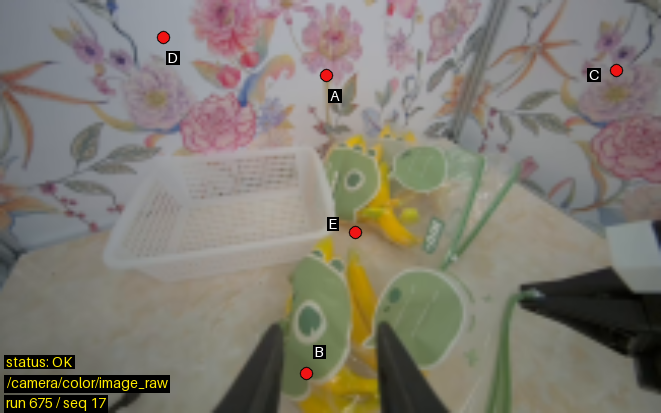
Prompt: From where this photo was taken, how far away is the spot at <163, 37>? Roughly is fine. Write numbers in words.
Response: forty-one centimetres

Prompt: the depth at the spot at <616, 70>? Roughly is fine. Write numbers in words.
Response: fifty centimetres

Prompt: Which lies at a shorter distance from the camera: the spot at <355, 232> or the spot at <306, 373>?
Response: the spot at <306, 373>

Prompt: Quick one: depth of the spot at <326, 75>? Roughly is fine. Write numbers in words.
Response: fifty-six centimetres

